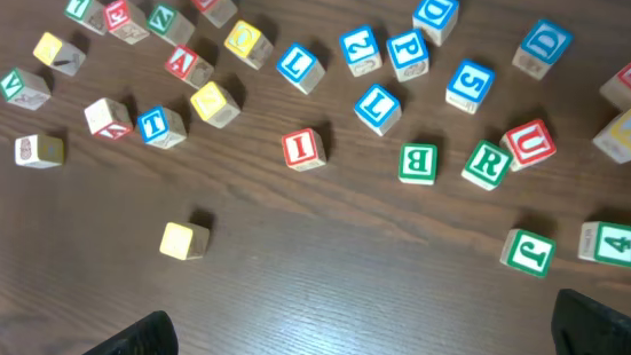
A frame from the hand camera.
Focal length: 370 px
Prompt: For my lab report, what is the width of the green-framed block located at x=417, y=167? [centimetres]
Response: 3.1 cm

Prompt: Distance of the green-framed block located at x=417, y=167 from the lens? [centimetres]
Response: 31.3 cm

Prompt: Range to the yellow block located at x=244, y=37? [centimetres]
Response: 36.0 cm

